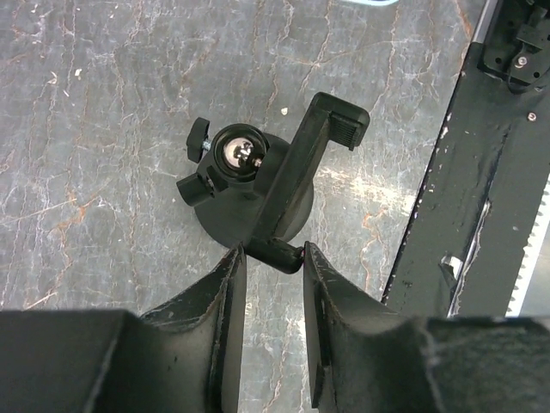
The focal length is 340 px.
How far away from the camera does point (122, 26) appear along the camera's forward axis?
0.326m

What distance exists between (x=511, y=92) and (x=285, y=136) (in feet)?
0.716

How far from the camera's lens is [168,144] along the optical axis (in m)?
0.321

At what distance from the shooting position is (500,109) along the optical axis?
0.330 metres

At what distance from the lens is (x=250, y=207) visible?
0.306 meters

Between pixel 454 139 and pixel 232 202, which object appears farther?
pixel 454 139

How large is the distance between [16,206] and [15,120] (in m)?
0.083

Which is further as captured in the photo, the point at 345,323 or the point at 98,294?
the point at 98,294

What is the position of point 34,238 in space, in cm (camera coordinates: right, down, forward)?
(-23.1, 2.9, 31.3)

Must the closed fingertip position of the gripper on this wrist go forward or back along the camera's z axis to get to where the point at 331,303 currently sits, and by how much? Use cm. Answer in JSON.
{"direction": "back", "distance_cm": 6.8}

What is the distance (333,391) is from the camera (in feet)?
0.226

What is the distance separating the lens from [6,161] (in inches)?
12.45

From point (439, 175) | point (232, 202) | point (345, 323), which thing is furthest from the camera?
point (439, 175)

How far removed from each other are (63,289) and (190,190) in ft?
0.747

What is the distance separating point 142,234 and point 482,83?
0.363m

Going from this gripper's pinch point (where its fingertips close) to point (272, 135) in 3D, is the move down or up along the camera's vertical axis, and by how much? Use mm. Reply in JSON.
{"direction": "up", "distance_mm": 87}

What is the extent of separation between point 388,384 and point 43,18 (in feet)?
1.397

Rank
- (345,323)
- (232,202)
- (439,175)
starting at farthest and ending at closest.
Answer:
1. (439,175)
2. (232,202)
3. (345,323)

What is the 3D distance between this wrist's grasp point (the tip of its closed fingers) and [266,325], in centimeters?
19.0

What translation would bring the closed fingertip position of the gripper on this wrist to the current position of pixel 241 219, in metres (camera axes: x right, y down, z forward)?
(-0.033, -0.008, 0.158)

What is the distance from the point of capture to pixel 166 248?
1.038 ft

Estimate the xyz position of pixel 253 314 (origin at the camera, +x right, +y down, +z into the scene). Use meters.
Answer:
(-0.025, 0.100, 0.316)

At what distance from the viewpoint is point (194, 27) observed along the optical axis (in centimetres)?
32.8

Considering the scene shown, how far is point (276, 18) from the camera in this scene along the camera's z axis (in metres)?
0.331

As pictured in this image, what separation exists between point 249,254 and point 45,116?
0.302 metres

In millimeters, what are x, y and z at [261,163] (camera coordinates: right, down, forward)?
(-8, -19, 144)
